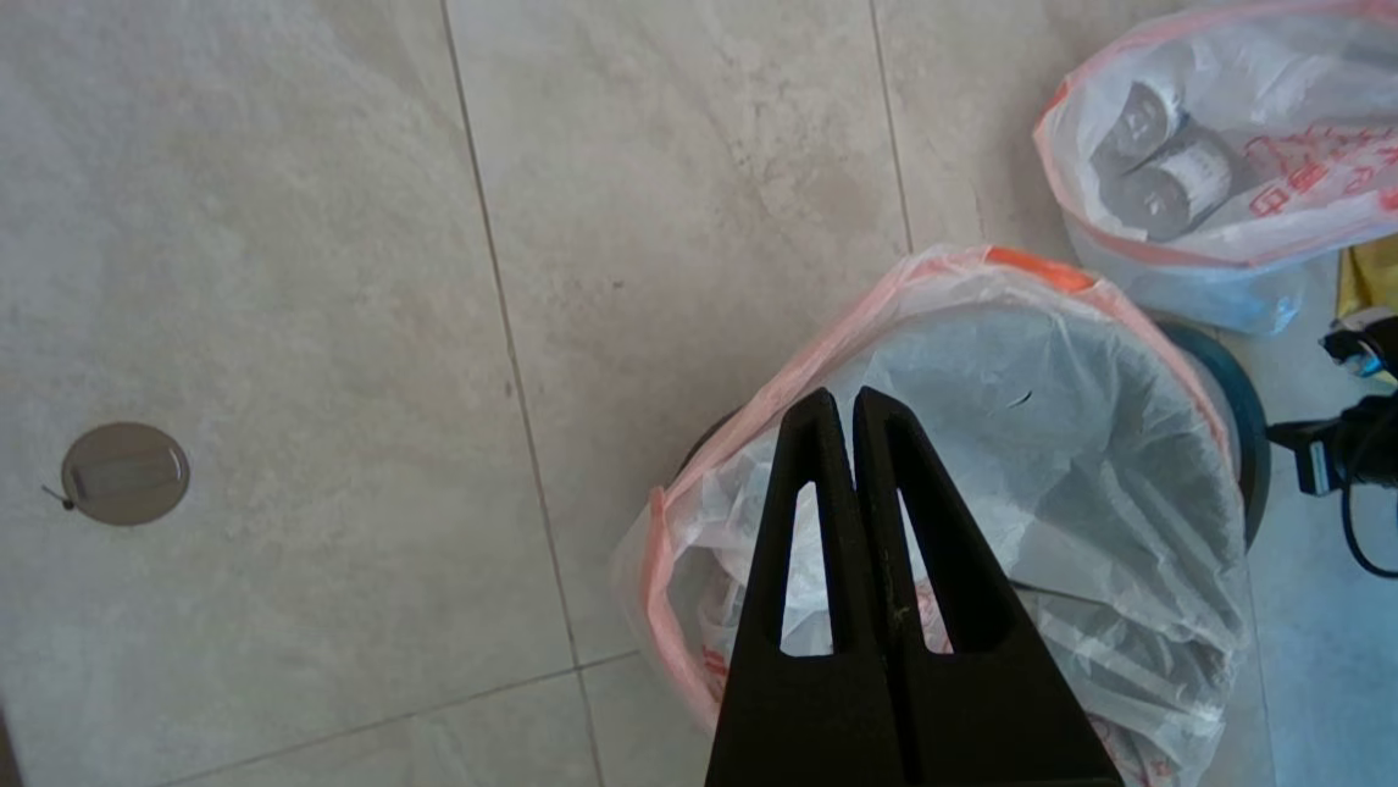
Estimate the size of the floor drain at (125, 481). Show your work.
Physical size ≈ 6.0 cm
Edges: (125, 422), (125, 525)
Apparent size = 525 − 422 = 103 px
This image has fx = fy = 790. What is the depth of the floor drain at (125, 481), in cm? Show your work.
Depth = focal length × physical size ÷ apparent size = 790 × 6.0 ÷ 103 = 46.0 cm
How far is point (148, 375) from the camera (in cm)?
46.1
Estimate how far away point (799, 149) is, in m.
0.594
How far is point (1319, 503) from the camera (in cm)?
75.7
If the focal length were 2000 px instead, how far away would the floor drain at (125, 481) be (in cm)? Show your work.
Depth = focal length × physical size ÷ apparent size = 2000 × 6.0 ÷ 103 = 116.5 cm
